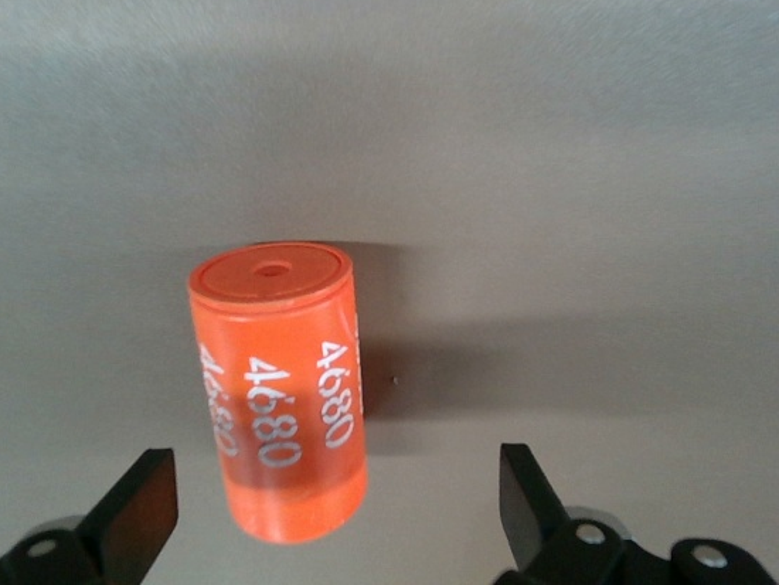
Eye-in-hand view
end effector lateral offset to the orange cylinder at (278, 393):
1.5 centimeters left.
